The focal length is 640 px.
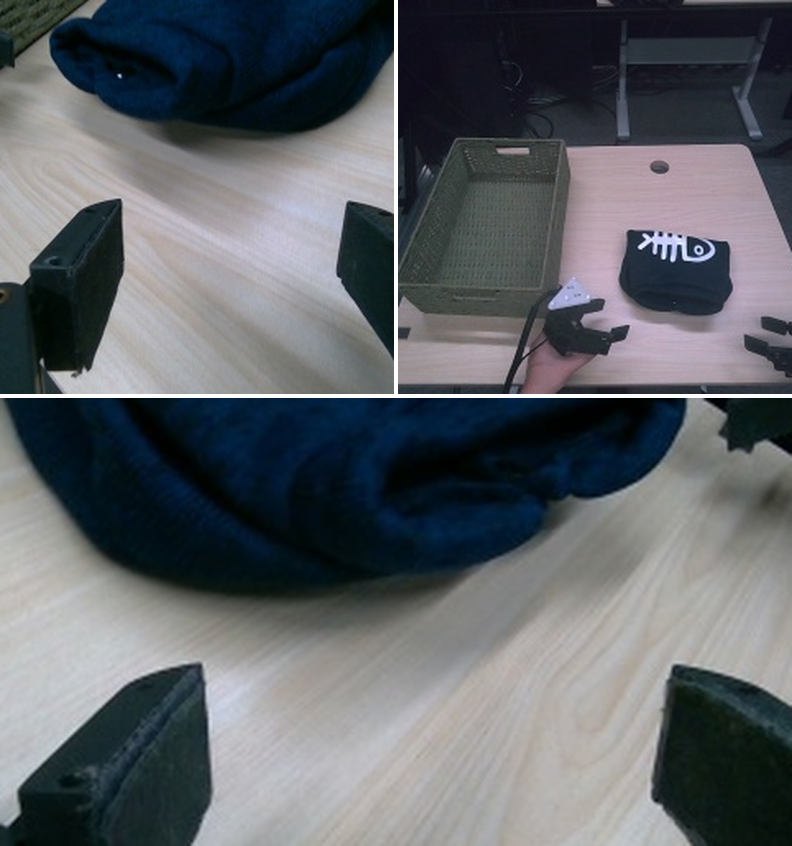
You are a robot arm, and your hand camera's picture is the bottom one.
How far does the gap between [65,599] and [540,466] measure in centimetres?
13.3

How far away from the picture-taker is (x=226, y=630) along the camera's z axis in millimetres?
157

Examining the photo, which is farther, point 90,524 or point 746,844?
point 90,524

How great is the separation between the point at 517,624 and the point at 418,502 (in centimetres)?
5.6

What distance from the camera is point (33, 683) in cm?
13.0

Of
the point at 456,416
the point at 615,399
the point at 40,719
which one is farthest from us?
the point at 615,399

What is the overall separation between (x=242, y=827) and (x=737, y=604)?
21.2cm

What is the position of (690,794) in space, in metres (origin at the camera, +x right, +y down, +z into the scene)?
(0.040, 0.023, 0.085)

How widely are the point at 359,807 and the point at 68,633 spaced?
2.99 inches

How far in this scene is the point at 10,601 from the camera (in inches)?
5.57

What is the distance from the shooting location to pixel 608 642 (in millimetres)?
208

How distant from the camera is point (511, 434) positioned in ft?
0.61

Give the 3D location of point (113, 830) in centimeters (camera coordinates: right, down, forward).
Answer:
(-2.9, 2.1, 6.3)

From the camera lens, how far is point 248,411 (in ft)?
0.51

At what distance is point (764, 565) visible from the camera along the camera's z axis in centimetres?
28.0

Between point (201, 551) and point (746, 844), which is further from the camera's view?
point (201, 551)

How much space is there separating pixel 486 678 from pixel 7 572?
123 mm

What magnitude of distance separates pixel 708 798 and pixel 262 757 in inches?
3.52

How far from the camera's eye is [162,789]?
75mm

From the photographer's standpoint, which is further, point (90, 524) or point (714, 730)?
point (90, 524)

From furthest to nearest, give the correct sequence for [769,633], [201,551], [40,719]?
[769,633]
[201,551]
[40,719]

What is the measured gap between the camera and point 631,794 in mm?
167

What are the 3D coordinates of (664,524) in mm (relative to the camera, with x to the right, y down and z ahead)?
(113, -40, 273)
